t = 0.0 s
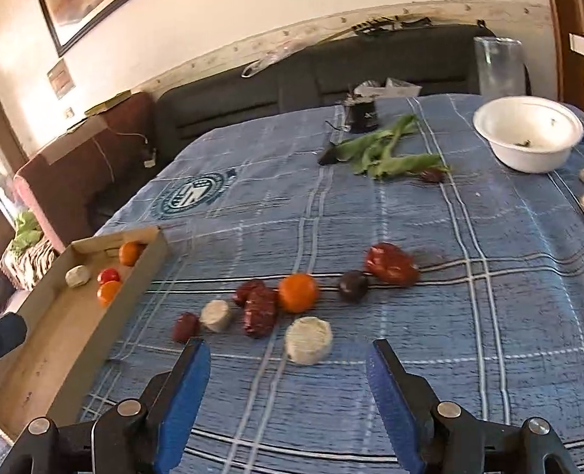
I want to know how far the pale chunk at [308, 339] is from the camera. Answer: 21.1 cm
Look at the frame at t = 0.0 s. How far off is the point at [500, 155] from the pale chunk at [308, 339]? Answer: 32.0 cm
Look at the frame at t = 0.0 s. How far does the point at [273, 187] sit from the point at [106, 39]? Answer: 210.3 cm
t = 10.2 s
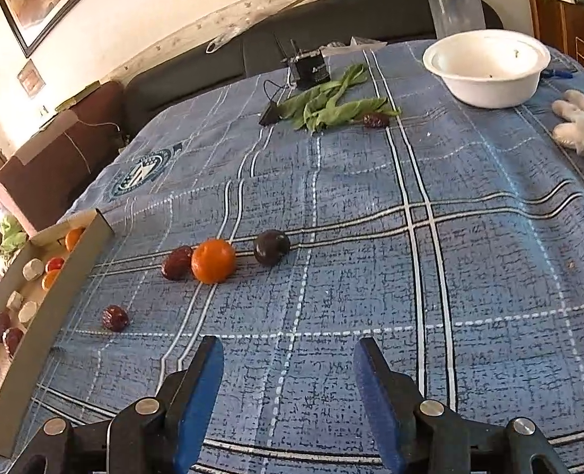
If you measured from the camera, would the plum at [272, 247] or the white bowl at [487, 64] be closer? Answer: the plum
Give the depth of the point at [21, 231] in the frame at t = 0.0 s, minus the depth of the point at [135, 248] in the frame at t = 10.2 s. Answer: 151.8 cm
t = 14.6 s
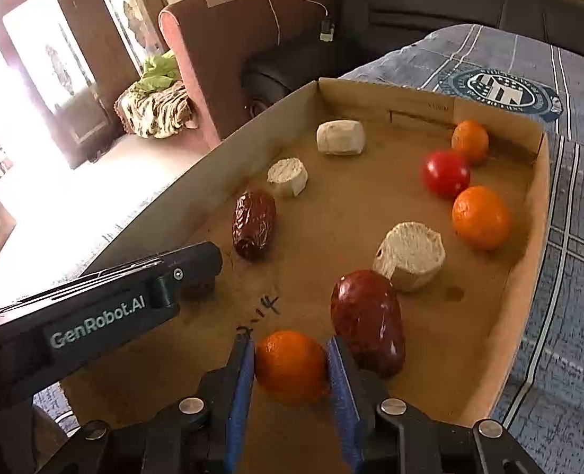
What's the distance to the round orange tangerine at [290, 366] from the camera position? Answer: 10.5 cm
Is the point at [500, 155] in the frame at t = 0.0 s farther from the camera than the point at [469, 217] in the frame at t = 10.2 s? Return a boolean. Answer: true
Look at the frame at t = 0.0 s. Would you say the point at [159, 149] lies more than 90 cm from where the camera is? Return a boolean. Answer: true
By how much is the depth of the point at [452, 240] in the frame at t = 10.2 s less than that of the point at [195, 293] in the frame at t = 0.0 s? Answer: 13.0 cm
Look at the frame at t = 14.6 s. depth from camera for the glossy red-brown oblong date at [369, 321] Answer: 12.2 cm
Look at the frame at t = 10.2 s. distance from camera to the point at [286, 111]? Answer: 41.2 cm
